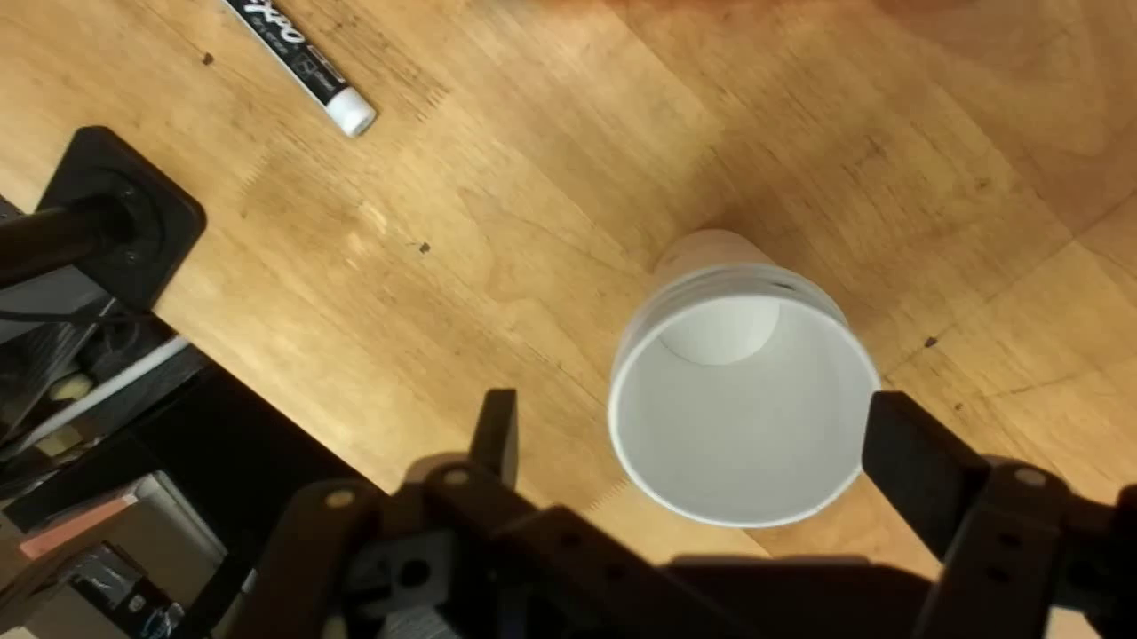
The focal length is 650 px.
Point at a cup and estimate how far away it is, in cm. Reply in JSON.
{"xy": [743, 371], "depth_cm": 31.3}
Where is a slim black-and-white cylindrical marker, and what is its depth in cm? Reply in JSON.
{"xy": [302, 59], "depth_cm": 30.3}
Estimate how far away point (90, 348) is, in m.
1.43
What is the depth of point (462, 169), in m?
0.33
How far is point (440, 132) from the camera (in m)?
0.33
